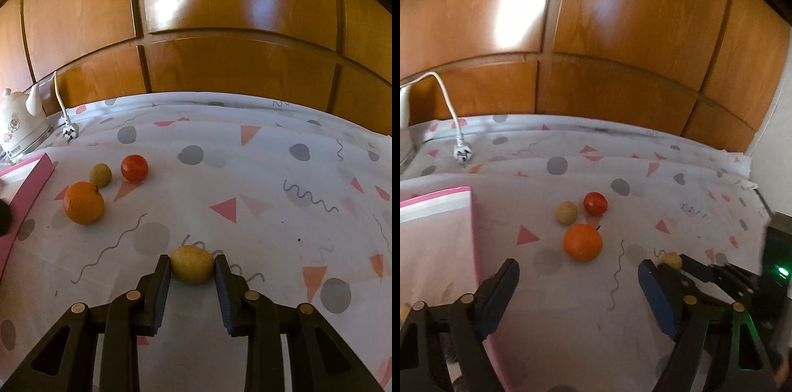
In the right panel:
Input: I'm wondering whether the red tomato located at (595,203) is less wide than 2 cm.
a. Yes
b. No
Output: b
